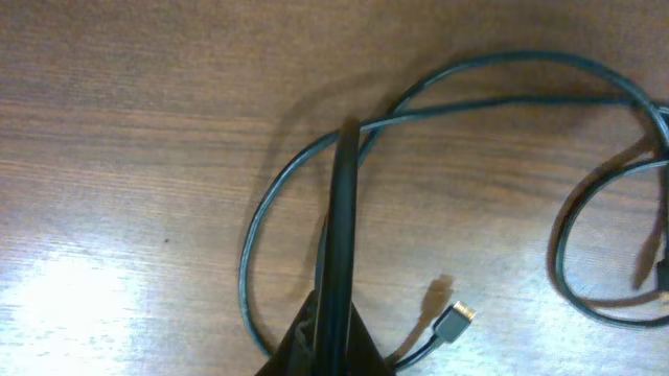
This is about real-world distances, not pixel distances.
Distance from the spot at pixel (x=232, y=72) to the spot at pixel (x=456, y=194)? Round it.
=> ~15 cm
camera to the spot at pixel (x=456, y=194) distance pls
Round it.
=> ~21 cm
What is the direct line distance between the spot at pixel (x=390, y=140) and the spot at pixel (x=353, y=138)? Round it.
=> ~11 cm
How far does the spot at pixel (x=490, y=166) lie from the point of view of this shot? Round it.
=> ~21 cm
Find the depth of the spot at pixel (x=411, y=229). Round it.
=> ~21 cm
Report the depth difference of the spot at pixel (x=492, y=133) with respect to the spot at pixel (x=353, y=138). Round it.
=> ~11 cm
